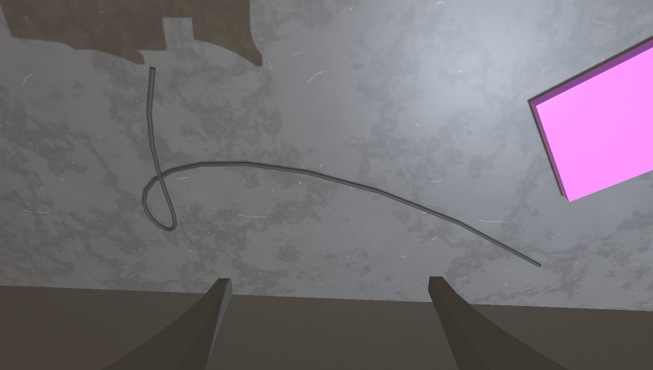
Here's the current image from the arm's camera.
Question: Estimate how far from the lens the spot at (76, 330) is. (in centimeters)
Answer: 190.3 centimeters

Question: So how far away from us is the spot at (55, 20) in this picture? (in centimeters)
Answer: 23.3 centimeters

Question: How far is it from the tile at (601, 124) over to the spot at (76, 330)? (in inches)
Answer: 101.2 inches

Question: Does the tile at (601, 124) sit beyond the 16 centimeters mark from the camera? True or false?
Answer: True

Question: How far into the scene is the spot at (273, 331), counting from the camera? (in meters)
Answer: 1.766 meters

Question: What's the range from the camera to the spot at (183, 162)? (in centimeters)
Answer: 29.4 centimeters

